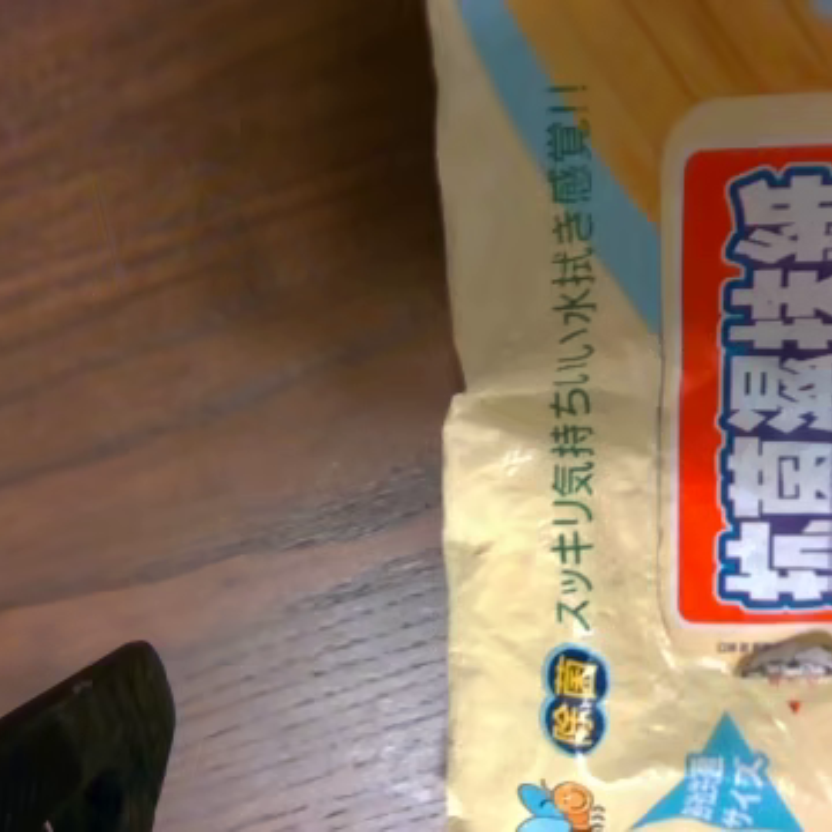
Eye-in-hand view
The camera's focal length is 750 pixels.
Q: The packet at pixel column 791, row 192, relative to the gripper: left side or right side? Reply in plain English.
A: In this image, the packet at pixel column 791, row 192 sits on the gripper's right.
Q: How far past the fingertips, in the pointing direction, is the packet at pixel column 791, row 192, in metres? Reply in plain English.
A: Moving straight along its axis, the tool tip reaches the level of the packet at pixel column 791, row 192 after 0.053 m.
